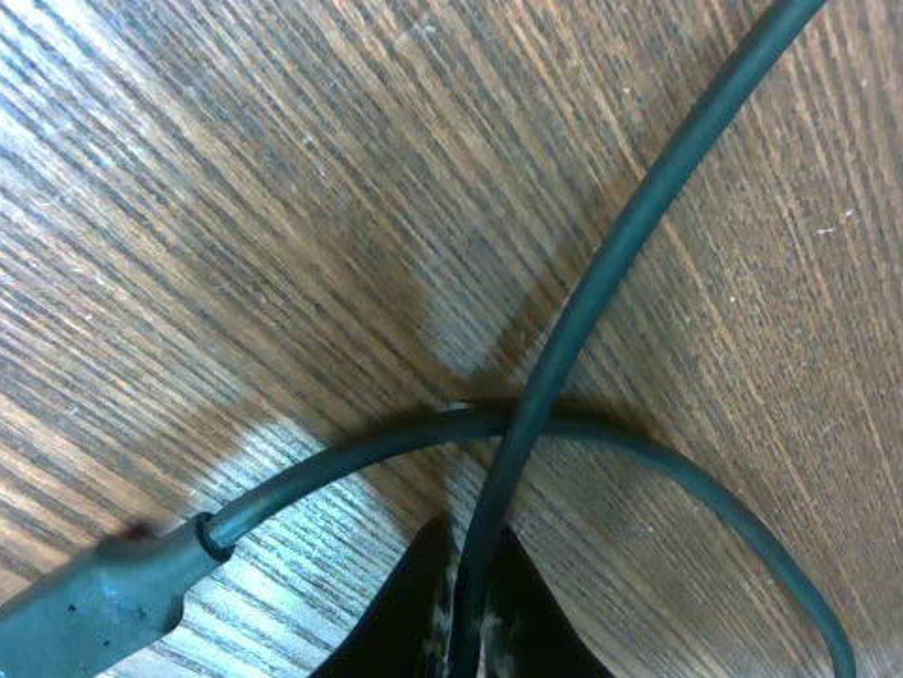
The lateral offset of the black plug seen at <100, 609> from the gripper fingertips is 1.9in to the left.
